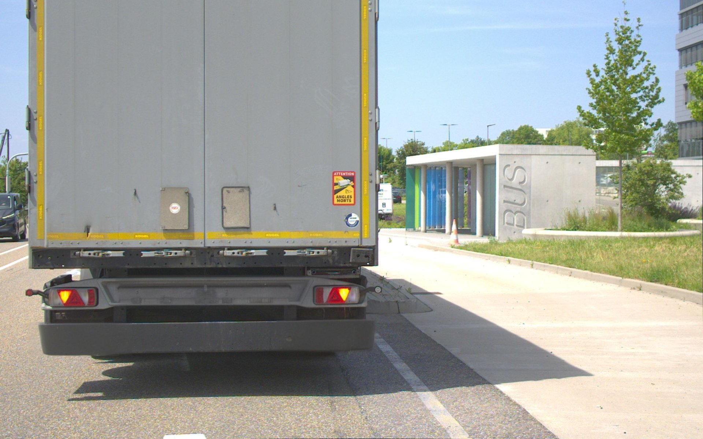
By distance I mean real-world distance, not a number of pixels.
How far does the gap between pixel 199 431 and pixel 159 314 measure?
1.55m

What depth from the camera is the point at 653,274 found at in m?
20.7

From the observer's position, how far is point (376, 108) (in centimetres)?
904

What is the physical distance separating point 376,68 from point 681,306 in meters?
9.55

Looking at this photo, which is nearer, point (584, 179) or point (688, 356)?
point (688, 356)

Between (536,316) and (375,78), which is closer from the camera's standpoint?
(375,78)

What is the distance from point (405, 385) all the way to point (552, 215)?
31326mm

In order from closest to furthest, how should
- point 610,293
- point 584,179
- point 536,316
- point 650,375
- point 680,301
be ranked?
point 650,375
point 536,316
point 680,301
point 610,293
point 584,179

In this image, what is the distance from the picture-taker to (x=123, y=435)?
8.11m

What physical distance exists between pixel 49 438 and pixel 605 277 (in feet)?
51.7

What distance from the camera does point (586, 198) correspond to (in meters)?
40.6

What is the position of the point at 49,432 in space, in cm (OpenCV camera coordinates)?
(-198, 143, 828)

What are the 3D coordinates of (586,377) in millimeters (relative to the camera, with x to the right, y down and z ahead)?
(2008, 1364, 10618)

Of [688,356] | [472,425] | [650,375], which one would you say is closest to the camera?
[472,425]

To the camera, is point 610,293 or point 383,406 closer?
point 383,406

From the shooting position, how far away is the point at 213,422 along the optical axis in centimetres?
847

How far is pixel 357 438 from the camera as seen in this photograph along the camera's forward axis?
794 cm

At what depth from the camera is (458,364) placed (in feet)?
37.1

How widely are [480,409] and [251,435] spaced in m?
1.79

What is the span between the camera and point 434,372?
10.7m

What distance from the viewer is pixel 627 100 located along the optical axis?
34.3 metres

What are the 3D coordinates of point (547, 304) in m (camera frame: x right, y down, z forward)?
(2.81, 1.26, 17.76)

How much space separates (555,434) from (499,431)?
1.15ft
